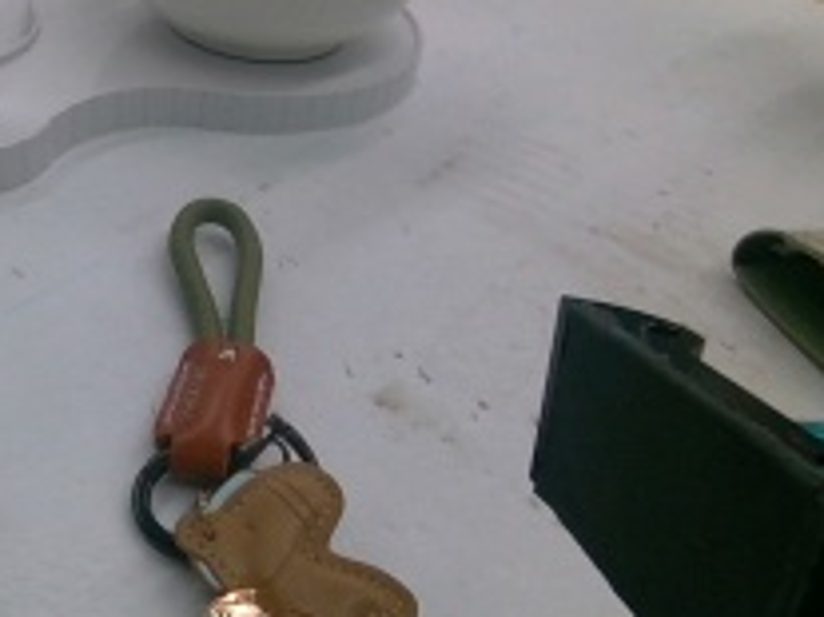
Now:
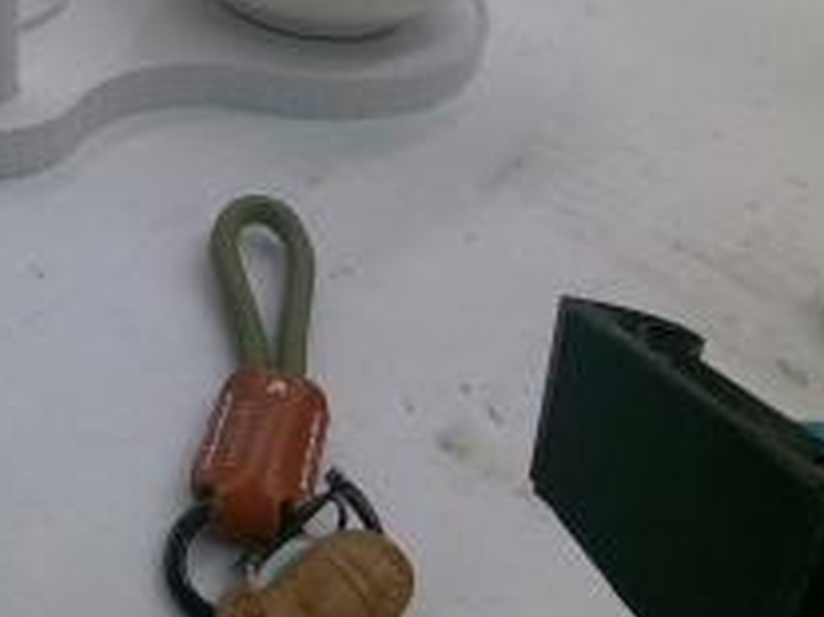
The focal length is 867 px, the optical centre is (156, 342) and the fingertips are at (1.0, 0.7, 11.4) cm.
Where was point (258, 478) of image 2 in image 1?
[212, 429]
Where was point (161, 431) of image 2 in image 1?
[128, 399]
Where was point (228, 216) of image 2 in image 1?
[185, 217]
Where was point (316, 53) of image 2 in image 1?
[264, 75]
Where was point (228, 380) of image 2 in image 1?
[185, 351]
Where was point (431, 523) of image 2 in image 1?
[368, 465]
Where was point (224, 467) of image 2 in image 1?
[182, 421]
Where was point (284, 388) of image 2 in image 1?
[233, 354]
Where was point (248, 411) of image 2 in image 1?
[202, 375]
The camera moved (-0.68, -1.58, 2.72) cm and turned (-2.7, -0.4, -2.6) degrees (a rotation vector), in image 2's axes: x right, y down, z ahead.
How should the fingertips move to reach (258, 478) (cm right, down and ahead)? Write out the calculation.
Same point in image 1: (212, 429)
Lens distortion: small
With the camera's turn undone = (212, 429) rotated by (2.7, 0.4, 2.6) degrees = (215, 391)
Shift in y = 391 − 478 = -87 px
Pixels from centre = 391 − 342 = 49 px
Depth = (focal length × move down − pixels from centre × move ahead) ÷ shift = (867 × (-1.58) − 49 × 2.72) ÷ (-87) = (-1369.86 − 133.28) ÷ (-87) = -1503.14 ÷ (-87) = 17.3 cm
Right of the camera = (x − centre x) × depth ÷ focal length = (258 − 156) × 17.3 ÷ 867 = 2.0 cm
Down from the camera = (y − centre y) × depth ÷ focal length = (478 − 342) × 17.3 ÷ 867 = 2.7 cm
Offset = (right, down, depth) − fingertips = (2.0, 2.7, 17.3) − (1.0, 0.7, 11.4) = (1.0, 2.0, 5.9) cm
If I closed now, would that point be between the fingertips? no
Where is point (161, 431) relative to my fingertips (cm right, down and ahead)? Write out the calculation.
Same point in image 1: (128, 399)
Lens distortion: small
With the camera's turn undone = (128, 399) rotated by (2.7, 0.4, 2.6) degrees = (132, 357)
Shift in y = 357 − 431 = -74 px
Pixels from centre = 357 − 342 = 15 px
Depth = (focal length × move down − pixels from centre × move ahead) ÷ shift = (867 × (-1.58) − 15 × 2.72) ÷ (-74) = (-1369.86 − 40.8) ÷ (-74) = -1410.66 ÷ (-74) = 19.1 cm
Right of the camera = (x − centre x) × depth ÷ focal length = (161 − 156) × 19.1 ÷ 867 = 0.1 cm
Down from the camera = (y − centre y) × depth ÷ focal length = (431 − 342) × 19.1 ÷ 867 = 2.0 cm
Offset = (right, down, depth) − fingertips = (0.1, 2.0, 19.1) − (1.0, 0.7, 11.4) = (-0.9, 1.3, 7.7) cm
If I closed now, would that point be between the fingertips? no
